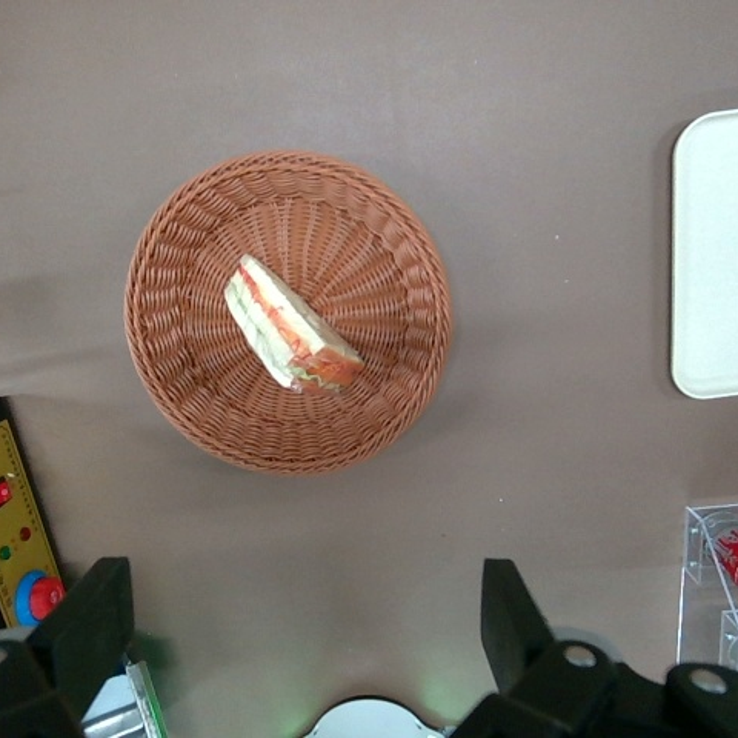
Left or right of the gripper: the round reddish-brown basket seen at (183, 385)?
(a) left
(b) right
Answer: a
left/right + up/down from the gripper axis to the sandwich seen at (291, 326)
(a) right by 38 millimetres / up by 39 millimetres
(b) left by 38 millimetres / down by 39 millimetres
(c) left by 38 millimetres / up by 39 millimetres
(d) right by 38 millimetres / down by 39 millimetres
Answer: c
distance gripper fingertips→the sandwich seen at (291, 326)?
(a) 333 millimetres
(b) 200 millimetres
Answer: a
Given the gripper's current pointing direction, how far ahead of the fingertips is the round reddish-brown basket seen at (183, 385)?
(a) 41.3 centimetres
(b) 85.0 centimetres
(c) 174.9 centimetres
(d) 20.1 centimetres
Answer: a
